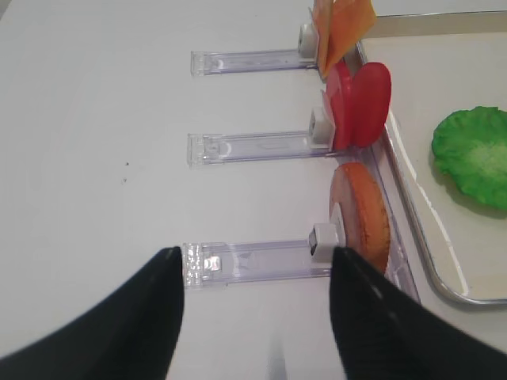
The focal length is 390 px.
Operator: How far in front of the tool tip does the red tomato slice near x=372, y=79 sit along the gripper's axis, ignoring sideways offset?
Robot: About 22.6 cm.
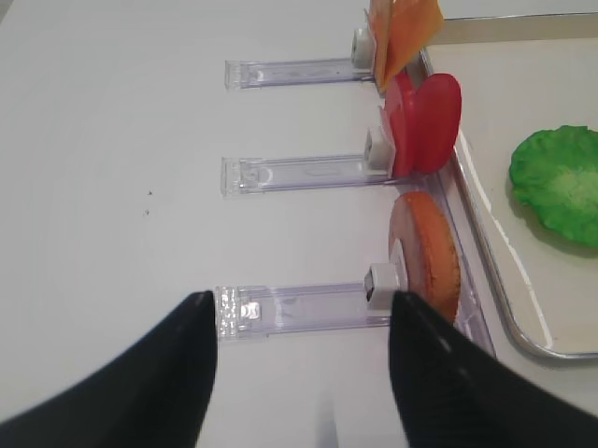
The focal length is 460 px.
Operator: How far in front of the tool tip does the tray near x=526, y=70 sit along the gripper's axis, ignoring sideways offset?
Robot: About 38.0 cm.
